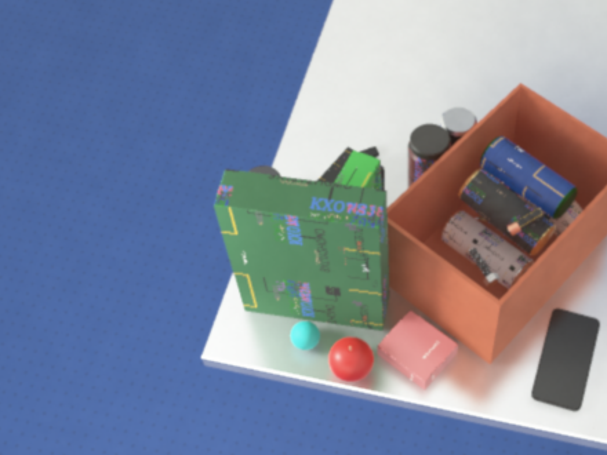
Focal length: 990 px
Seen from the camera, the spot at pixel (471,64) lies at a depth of 1.6 m.
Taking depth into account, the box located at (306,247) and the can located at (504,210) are 0.3 m apart.
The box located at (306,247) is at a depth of 1.2 m.
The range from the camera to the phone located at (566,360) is 1.3 m.
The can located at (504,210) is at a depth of 1.3 m.
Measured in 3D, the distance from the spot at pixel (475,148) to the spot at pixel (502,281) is 0.2 m.
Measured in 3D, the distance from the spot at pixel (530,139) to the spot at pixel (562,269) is 0.2 m.
